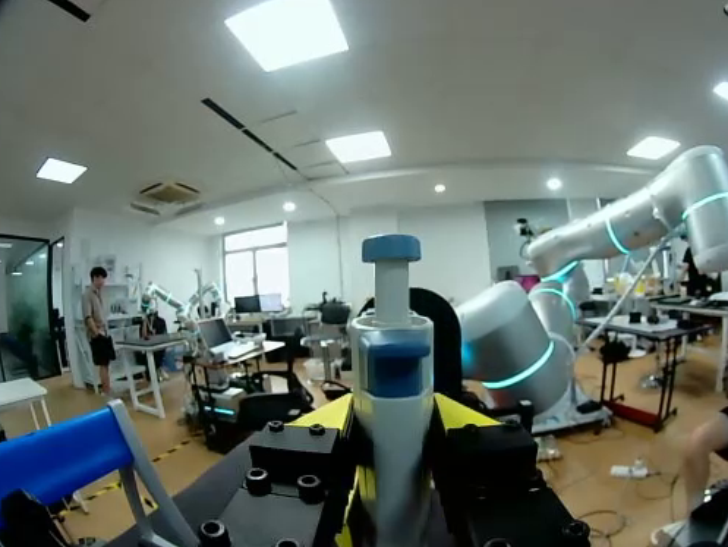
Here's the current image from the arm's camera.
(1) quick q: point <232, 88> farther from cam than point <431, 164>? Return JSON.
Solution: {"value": false}
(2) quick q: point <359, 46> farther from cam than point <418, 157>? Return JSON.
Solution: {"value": false}
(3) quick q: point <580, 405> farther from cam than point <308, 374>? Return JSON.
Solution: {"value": false}
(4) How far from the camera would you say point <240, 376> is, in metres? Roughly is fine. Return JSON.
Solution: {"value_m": 3.0}
